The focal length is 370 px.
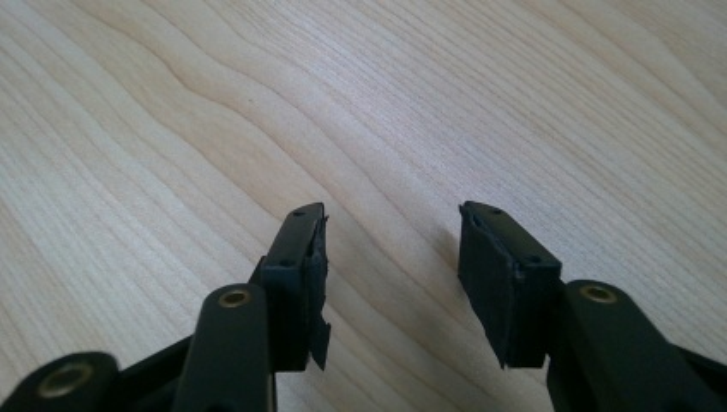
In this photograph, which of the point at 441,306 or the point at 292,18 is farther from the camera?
the point at 292,18

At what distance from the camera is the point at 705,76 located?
0.420 ft

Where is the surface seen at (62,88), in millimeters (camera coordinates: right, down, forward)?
(-108, -42, 133)

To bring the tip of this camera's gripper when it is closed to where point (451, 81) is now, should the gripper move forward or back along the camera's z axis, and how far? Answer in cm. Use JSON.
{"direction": "forward", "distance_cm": 1.8}

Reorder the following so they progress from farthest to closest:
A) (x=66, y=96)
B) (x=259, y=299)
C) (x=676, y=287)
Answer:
(x=66, y=96) → (x=676, y=287) → (x=259, y=299)

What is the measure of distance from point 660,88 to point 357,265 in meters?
0.120

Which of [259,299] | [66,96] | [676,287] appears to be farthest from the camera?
[66,96]

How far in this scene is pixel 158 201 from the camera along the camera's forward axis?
121 mm

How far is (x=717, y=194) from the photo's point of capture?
11.7cm

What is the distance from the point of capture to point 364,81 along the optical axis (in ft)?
0.430

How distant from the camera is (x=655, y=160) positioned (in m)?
0.121

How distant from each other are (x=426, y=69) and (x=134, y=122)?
0.340 feet

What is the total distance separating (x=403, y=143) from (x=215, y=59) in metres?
0.075

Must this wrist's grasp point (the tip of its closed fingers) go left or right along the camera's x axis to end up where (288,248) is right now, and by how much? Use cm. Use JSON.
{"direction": "left", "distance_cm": 2.3}

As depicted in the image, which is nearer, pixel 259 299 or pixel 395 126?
pixel 259 299

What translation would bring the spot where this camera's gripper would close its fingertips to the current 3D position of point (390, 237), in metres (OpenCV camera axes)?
(0.000, 0.003, 0.004)

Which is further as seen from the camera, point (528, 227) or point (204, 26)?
point (204, 26)

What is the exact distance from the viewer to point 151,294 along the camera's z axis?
0.113 meters

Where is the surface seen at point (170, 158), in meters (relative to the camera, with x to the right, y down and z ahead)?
(-0.065, -0.016, 0.125)

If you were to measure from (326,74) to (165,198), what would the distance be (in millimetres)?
69

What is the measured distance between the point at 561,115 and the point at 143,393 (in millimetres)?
136

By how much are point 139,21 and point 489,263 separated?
0.152 meters

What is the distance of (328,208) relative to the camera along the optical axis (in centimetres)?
11.9

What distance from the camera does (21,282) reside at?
11.5 centimetres

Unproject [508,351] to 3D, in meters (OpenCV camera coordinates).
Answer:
(0.028, 0.028, 0.072)

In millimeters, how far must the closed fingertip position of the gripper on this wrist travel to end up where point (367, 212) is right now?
10

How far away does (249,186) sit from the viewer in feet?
0.399
